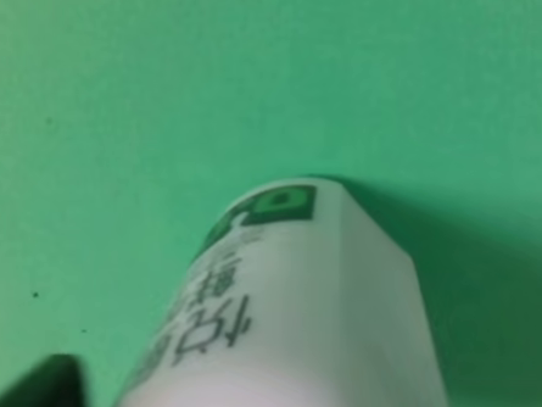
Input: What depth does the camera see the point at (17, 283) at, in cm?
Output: 21.8 centimeters
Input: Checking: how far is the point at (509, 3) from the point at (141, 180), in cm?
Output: 10.7 centimeters
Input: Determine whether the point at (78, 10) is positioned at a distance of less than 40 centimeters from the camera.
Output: Yes
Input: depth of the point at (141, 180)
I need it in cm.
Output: 20.7 centimeters
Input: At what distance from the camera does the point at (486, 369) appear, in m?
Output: 0.210 meters
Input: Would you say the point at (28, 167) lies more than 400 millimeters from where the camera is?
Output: No
